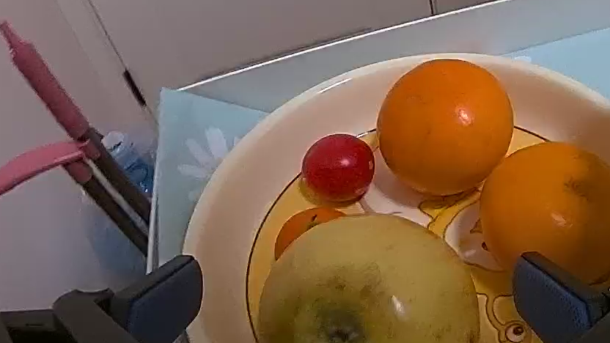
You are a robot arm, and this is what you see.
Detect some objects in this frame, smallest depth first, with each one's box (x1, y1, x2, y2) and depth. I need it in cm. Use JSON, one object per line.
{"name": "orange fruit", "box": [274, 207, 345, 259], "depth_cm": 21.6}
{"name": "orange fruit", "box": [377, 59, 513, 196], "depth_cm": 21.9}
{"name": "red cherry tomato", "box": [301, 133, 375, 203], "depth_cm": 24.3}
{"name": "clear plastic bottle", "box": [102, 130, 154, 196], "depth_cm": 80.0}

